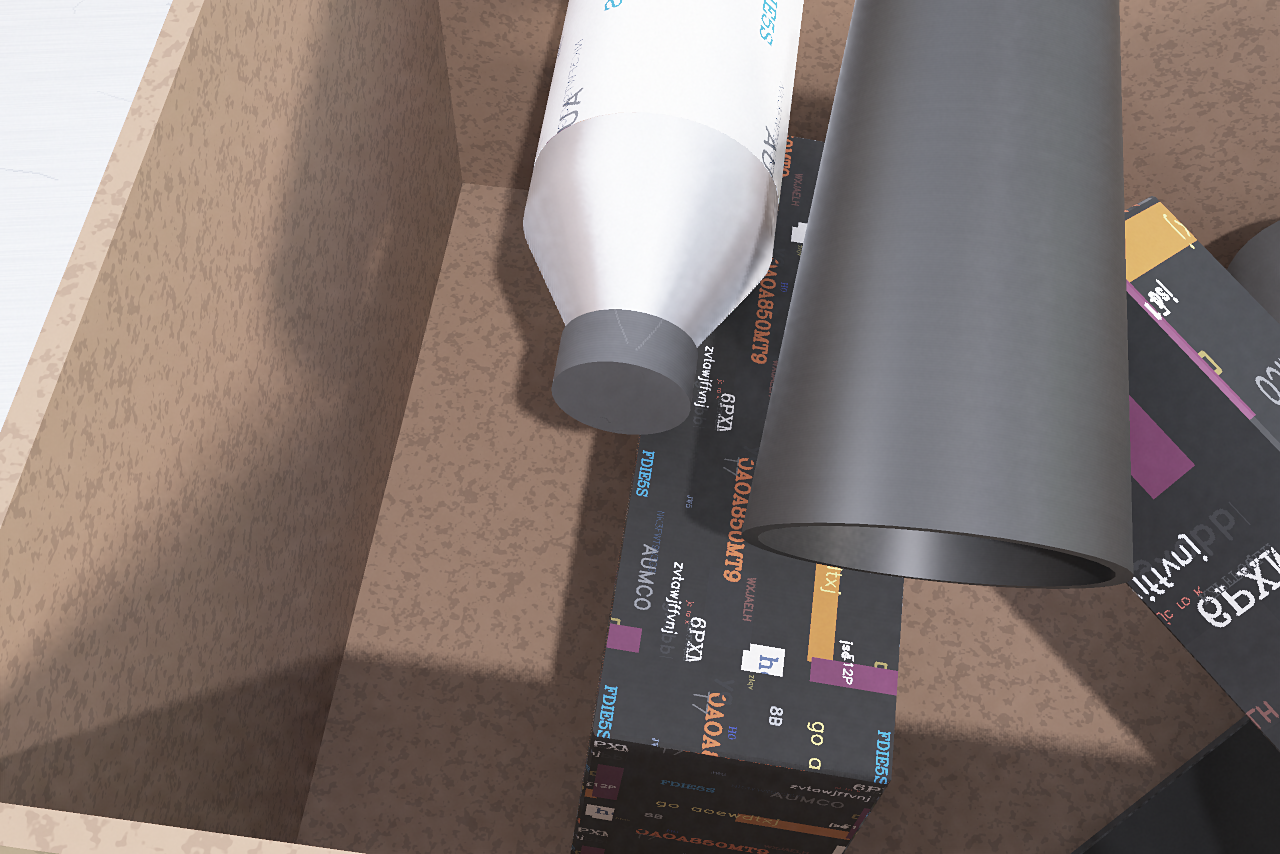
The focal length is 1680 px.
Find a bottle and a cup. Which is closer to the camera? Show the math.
Bottle: at (657, 192), depth ~ 35.3 cm
Cup: at (961, 307), depth ~ 27.6 cm
Compare the depths: 27.6 < 35.3
Closer: cup
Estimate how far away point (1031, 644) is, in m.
0.470
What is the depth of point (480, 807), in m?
0.445
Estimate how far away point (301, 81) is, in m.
0.363
